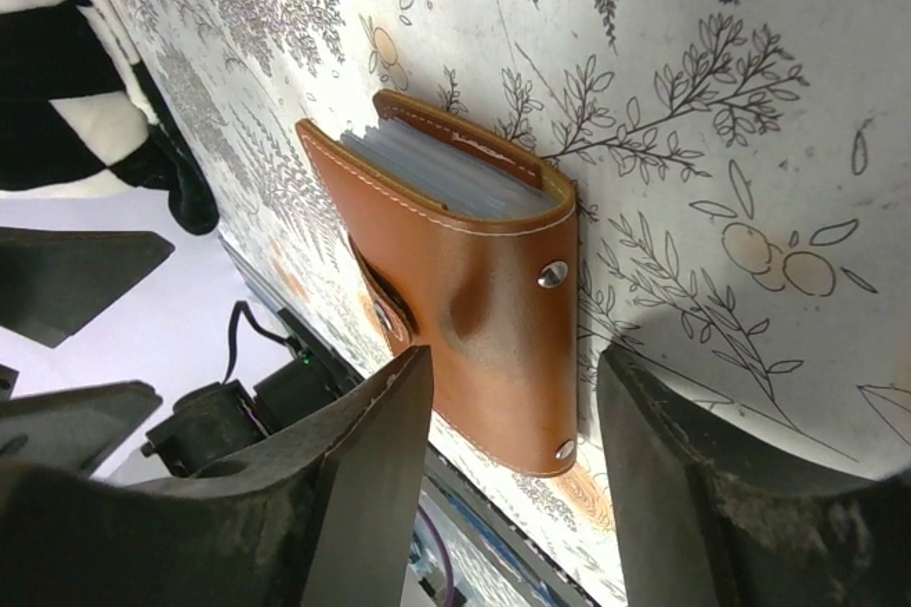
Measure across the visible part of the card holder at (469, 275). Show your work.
Physical span ≈ 11.5 cm
Opposite edges: (409, 97), (568, 468)
Span in the image = sqrt((568 - 409)^2 + (468 - 97)^2) = 404 px
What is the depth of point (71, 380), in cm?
69.7
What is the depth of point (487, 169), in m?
0.13
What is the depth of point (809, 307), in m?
0.09
